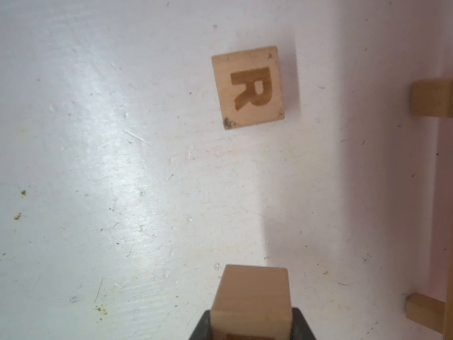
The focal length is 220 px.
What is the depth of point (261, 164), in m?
0.141
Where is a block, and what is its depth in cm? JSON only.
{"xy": [245, 70], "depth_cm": 9.9}
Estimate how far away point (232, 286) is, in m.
0.094
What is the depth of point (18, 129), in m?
0.121
